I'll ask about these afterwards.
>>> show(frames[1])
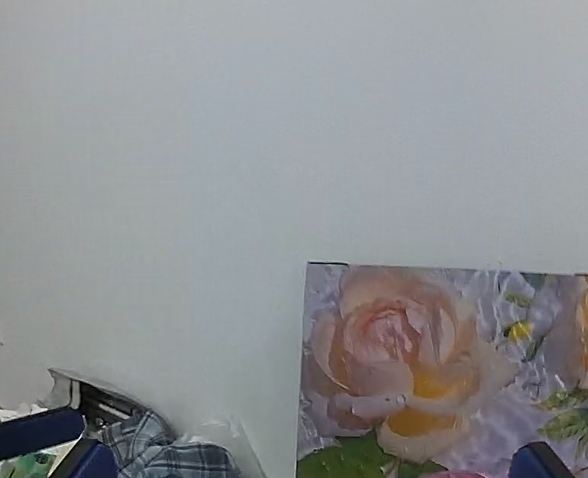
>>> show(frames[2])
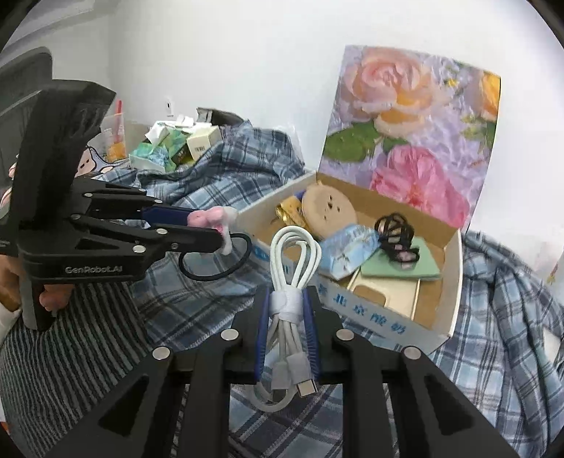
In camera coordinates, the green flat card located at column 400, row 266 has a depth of 21.0 centimeters.
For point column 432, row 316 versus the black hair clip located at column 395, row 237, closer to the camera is point column 432, row 316.
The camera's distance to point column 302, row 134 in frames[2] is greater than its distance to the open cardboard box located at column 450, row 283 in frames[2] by 30.8 centimeters.
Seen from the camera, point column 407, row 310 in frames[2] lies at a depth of 18.5 centimeters.
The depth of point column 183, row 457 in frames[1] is 48.2 centimeters.
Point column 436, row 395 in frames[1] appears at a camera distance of 37.9 centimeters.
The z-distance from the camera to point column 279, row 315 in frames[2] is 10.8 centimeters.
